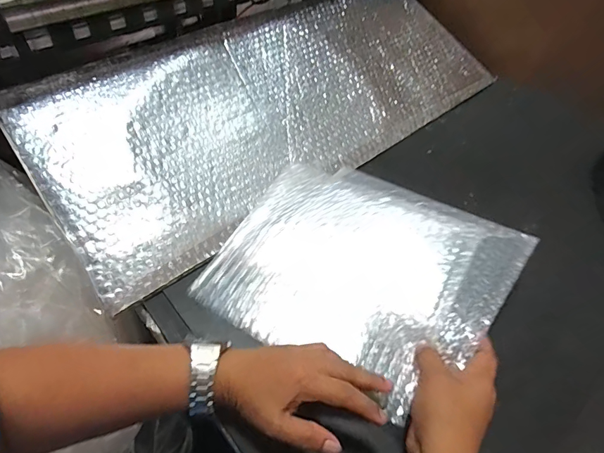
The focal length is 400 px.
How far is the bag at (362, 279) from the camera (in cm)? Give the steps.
Opposite edges: (258, 201), (486, 337)
True size ≈ 30.3 cm
Apparent size = √((486 - 258)² + (337 - 201)²) = 265 px
Distance = focal length × true size / apparent size = 400 × 30.3 / 265 = 45.7 cm
